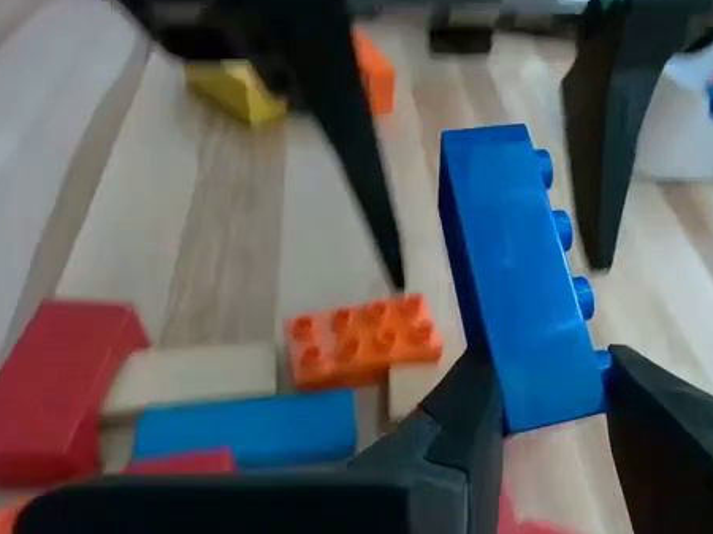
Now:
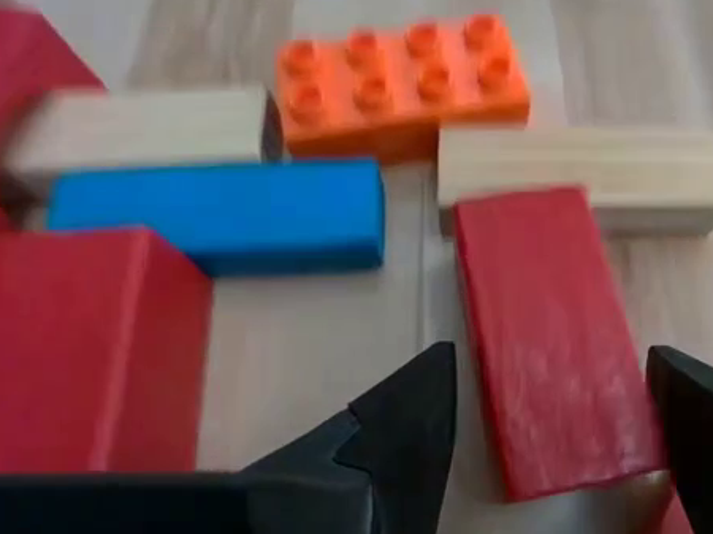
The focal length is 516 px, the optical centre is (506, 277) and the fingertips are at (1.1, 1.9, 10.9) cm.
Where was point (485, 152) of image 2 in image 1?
[418, 382]
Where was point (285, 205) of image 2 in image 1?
[298, 424]
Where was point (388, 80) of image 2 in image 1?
[359, 340]
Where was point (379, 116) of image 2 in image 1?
[354, 363]
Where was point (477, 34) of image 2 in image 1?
[410, 308]
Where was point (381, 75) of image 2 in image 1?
[354, 337]
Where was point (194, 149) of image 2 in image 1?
[232, 389]
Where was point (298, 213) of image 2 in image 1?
[306, 429]
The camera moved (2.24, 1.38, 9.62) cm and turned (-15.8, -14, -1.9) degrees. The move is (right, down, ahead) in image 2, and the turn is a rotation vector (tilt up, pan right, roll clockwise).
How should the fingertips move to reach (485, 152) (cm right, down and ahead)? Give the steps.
Same point in image 1: (418, 382)
Lens distortion: small
With the camera's turn undone = (418, 382) rotated by (15.8, 14, 1.9) degrees = (545, 236)
Parallax in y = 236 − 152 = 84 px
Pixels from centre = 236 − 277 = -41 px
Depth = (focal length × move down − pixels from centre × move ahead) / parallax = (516 × 1.38 − (-41) × 9.62) / 84 = (712.08 − (-394.42)) / 84 = 1106.5 / 84 = 13.2 cm
Right of the camera = (x − centre x) × depth / focal length = (485 − 506) × 13.2 / 516 = -0.5 cm
Down from the camera = (y − centre y) × depth / focal length = (152 − 277) × 13.2 / 516 = -3.2 cm
From the fingertips = (right, down, depth) − fingertips = (-0.5, -3.2, 13.2) − (1.1, 1.9, 10.9) = (-1.6, -5.1, 2.3) cm
Between the fingers? no
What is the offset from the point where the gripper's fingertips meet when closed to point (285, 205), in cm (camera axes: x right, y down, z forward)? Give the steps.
Same point in image 1: (298, 424)
Lens distortion: small
With the camera's turn undone = (298, 424) rotated by (15.8, 14, 1.9) degrees = (437, 269)
Parallax in x = 437 − 285 = 152 px
Pixels from centre = 437 − 506 = -69 px
Depth = (focal length × move right − pixels from centre × move ahead) / parallax = (516 × 2.24 − (-69) × 9.62) / 152 = (1155.84 − (-663.78)) / 152 = 1819.62 / 152 = 12.0 cm
Right of the camera = (x − centre x) × depth / focal length = (285 − 506) × 12.0 / 516 = -5.1 cm
Down from the camera = (y − centre y) × depth / focal length = (205 − 277) × 12.0 / 516 = -1.7 cm
From the fingertips = (right, down, depth) − fingertips = (-5.1, -1.7, 12.0) − (1.1, 1.9, 10.9) = (-6.2, -3.6, 1.1) cm
Between the fingers? no
